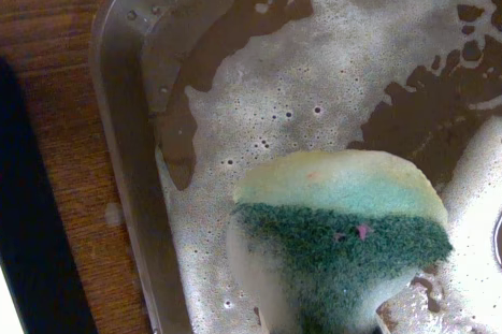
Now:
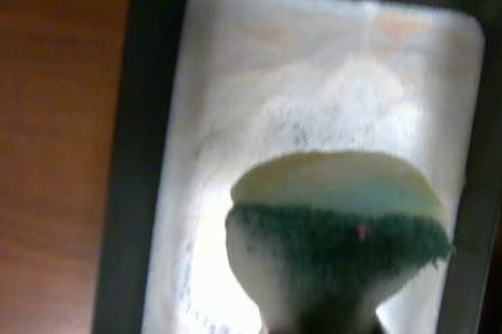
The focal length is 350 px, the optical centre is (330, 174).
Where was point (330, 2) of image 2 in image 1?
out of view
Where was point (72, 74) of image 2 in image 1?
out of view
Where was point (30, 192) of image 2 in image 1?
out of view
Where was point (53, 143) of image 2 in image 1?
out of view
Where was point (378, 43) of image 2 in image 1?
out of view
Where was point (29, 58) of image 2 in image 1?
out of view
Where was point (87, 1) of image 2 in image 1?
out of view
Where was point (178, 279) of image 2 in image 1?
out of view
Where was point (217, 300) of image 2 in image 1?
out of view
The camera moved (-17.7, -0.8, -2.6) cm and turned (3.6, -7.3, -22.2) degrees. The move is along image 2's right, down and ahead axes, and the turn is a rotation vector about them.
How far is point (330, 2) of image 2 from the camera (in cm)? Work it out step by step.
In image 1: out of view, so can't triangulate
Estimated depth ≈ 19.5 cm
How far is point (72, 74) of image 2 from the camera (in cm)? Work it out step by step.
In image 1: out of view, so can't triangulate
Estimated depth ≈ 21.4 cm
